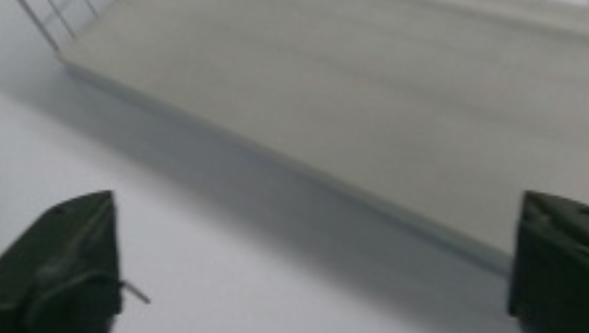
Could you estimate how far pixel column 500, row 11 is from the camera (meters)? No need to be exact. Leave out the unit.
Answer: 0.33
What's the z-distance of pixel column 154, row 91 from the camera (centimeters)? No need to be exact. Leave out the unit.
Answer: 36
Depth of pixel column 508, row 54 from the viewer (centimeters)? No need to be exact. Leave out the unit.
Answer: 31
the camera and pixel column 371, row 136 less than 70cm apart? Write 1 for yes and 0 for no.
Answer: 1
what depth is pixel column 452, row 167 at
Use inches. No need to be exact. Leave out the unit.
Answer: 11
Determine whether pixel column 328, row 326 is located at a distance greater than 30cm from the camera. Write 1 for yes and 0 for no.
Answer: 0
